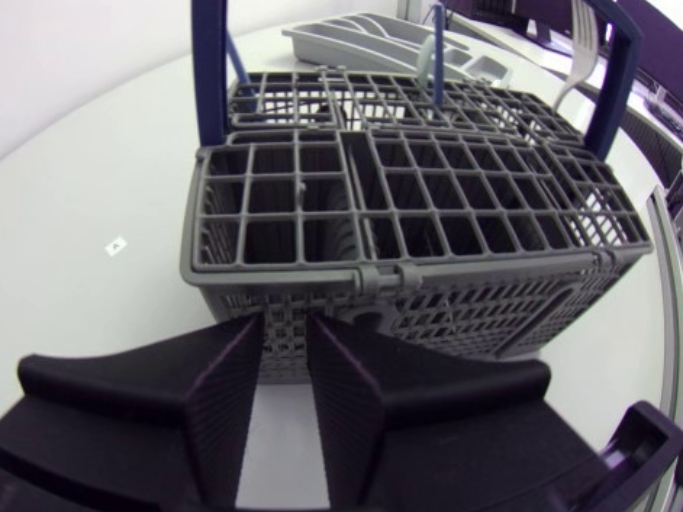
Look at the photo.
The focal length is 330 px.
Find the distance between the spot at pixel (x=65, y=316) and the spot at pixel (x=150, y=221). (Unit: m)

0.112m

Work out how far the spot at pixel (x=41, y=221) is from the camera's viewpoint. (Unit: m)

0.232m

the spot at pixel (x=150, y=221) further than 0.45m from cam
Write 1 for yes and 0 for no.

0

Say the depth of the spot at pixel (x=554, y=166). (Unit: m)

0.141m

